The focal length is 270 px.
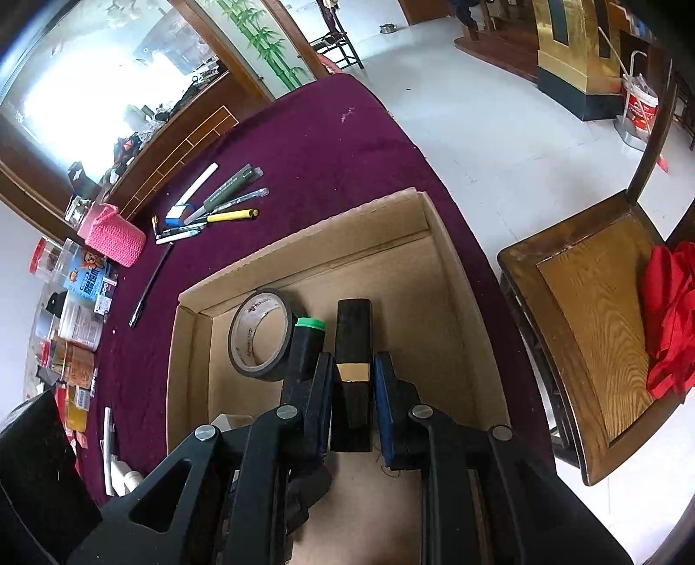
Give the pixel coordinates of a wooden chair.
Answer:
(600, 348)

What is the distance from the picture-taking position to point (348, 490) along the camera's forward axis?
115 millimetres

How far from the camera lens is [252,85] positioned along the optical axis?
2.446 feet

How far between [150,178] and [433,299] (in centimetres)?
128.8

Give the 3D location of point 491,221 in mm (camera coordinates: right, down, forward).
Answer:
(574, -289, 938)

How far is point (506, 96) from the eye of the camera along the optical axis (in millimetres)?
1171

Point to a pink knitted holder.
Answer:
(113, 237)

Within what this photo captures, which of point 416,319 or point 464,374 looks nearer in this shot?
point 464,374

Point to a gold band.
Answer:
(354,372)

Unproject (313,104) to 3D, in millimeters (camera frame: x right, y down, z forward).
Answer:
(-53, -281, 323)

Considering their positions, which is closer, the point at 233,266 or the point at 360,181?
the point at 233,266

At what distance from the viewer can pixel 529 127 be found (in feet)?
3.345

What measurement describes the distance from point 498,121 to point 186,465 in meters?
1.735

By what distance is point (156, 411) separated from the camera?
21.6cm

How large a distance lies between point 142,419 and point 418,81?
95.52 inches

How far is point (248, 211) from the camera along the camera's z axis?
253mm

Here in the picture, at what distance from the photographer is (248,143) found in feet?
1.159

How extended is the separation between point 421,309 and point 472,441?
3.20 inches

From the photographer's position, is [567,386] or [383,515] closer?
[383,515]

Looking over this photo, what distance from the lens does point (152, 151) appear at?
773 millimetres
